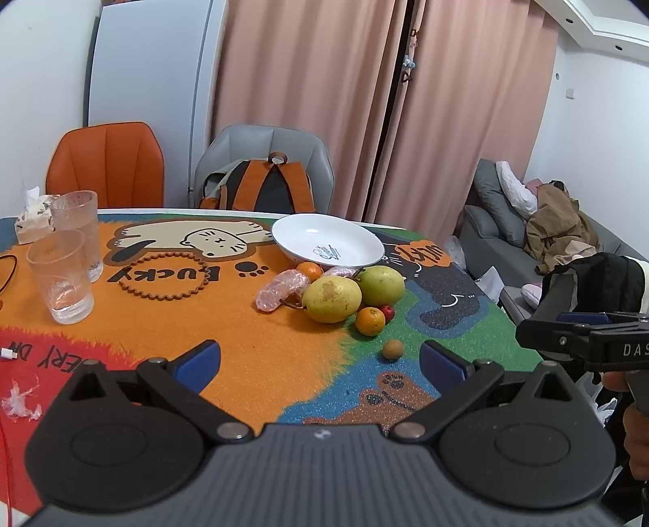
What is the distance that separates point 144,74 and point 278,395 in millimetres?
1211

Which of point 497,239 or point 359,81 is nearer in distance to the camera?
point 359,81

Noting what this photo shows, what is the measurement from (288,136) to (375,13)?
1.113 meters

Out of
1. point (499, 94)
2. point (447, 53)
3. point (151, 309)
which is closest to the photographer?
point (151, 309)

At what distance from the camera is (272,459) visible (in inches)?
1.99

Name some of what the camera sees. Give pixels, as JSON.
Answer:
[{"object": "glasses", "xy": [61, 280]}]

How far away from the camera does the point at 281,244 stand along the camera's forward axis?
18.68 inches

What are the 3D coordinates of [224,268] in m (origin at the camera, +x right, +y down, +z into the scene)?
(-0.152, -0.003, 0.462)

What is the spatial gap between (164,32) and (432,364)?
51.40 inches

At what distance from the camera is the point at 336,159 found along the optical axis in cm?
170.8

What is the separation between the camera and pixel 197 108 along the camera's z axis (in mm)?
985

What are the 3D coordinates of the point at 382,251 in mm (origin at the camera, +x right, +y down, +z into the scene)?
(108, -32, 524)

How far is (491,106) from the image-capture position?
1688mm

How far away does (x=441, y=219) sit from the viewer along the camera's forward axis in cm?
211.6

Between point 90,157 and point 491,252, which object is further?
point 491,252

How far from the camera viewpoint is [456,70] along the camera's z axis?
1.485m

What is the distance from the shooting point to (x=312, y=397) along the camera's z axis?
29.3cm

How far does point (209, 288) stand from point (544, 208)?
7.418 ft
